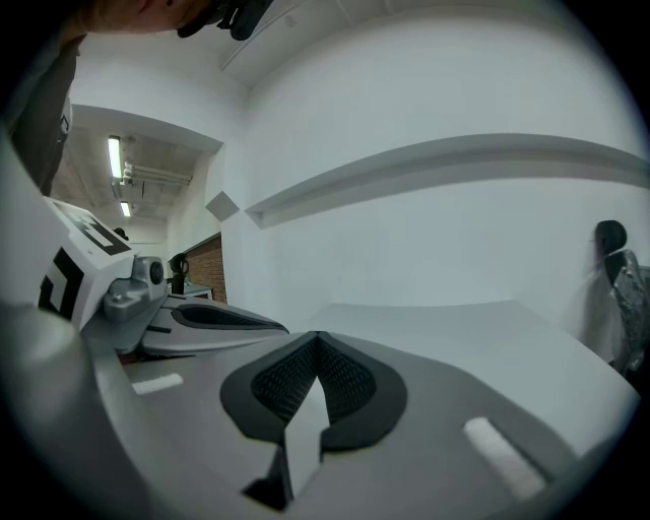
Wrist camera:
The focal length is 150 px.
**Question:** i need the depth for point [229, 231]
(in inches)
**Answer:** ~48.8 inches.

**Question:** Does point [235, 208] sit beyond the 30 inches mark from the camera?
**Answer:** Yes.

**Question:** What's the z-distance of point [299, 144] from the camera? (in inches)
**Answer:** ~32.7 inches.

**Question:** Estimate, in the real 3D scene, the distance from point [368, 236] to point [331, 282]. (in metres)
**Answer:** ~0.357 metres.

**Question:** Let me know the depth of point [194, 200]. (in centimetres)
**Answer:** ~205.5 centimetres.

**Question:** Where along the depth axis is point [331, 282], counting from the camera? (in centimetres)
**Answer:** ~93.2 centimetres.

